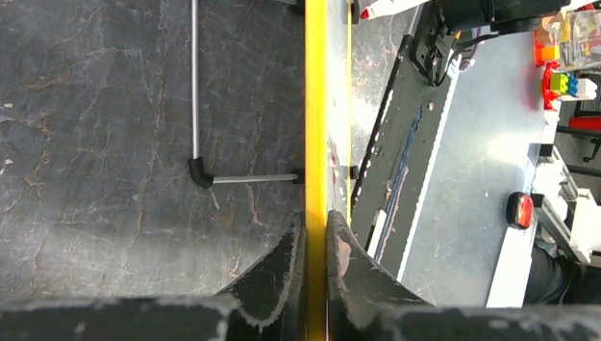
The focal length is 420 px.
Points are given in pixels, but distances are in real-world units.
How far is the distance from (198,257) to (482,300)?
55.2 centimetres

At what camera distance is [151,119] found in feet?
0.958

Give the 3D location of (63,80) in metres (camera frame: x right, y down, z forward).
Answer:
(-0.142, -0.054, 0.255)

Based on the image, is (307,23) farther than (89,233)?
No

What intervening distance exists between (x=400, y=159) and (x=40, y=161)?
0.370 meters

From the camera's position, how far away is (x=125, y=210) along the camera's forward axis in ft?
0.931

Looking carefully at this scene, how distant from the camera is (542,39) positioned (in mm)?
789

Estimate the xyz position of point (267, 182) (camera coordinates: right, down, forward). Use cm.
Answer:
(-2.8, 1.0, 36.4)

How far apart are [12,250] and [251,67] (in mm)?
206

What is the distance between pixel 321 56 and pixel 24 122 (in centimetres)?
20.6

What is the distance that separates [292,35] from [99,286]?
9.92 inches

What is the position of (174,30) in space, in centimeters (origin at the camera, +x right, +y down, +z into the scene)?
(-8.9, -9.9, 29.9)

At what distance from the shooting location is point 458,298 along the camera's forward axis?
623 millimetres

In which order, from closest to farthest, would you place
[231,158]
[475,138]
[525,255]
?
[231,158] → [475,138] → [525,255]

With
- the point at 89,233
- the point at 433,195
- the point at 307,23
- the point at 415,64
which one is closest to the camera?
the point at 307,23

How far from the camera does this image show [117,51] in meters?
0.275

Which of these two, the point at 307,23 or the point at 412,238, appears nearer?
the point at 307,23

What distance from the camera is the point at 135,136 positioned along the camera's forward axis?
28.5 cm

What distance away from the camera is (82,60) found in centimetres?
26.1

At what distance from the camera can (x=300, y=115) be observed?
1.261 feet

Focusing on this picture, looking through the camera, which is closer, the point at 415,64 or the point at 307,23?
the point at 307,23

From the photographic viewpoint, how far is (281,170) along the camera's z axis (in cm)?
37.3

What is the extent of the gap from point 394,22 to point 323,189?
1.347ft
